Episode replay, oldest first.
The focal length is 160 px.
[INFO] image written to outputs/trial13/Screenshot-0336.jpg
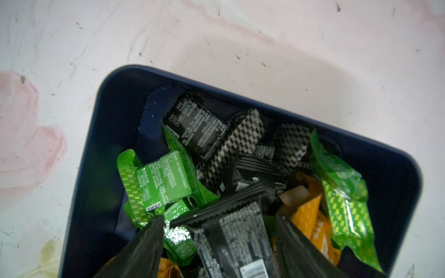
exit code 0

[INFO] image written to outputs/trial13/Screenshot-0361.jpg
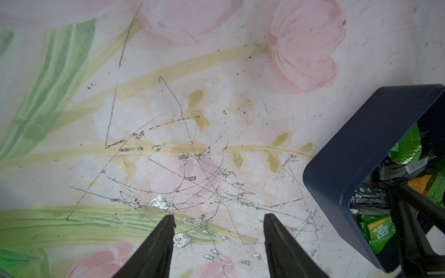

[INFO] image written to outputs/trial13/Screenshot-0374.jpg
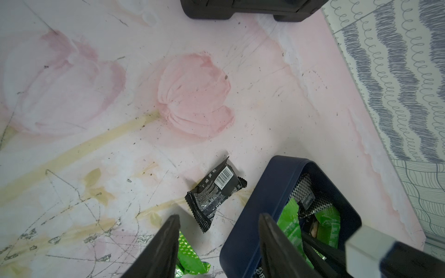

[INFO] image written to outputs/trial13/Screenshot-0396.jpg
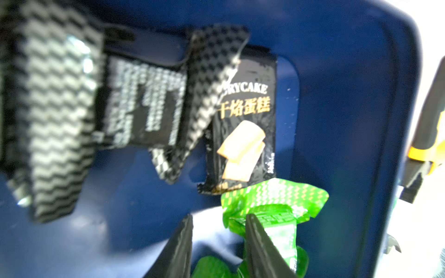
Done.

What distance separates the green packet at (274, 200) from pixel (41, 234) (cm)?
11.5
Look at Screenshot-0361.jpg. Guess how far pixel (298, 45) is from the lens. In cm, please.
17.7
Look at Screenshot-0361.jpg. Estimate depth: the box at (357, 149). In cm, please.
18.5
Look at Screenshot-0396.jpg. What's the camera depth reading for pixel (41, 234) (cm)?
6.8
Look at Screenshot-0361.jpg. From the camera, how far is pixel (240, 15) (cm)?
15.3
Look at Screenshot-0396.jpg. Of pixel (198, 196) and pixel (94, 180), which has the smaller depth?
pixel (94, 180)
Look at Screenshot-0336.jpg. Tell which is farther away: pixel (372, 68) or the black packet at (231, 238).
pixel (372, 68)
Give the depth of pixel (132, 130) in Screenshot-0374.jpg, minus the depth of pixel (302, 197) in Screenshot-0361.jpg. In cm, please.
-4.7
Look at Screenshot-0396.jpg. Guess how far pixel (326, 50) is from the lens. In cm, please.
7.9
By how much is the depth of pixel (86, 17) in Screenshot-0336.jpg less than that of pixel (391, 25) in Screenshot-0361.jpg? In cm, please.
7.8
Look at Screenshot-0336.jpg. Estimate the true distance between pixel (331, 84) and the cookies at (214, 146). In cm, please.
11.7
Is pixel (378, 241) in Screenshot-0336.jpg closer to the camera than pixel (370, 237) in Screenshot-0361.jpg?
Yep.
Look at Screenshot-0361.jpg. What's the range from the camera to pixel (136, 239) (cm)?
16.9
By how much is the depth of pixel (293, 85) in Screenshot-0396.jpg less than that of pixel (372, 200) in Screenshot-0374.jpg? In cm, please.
29.2
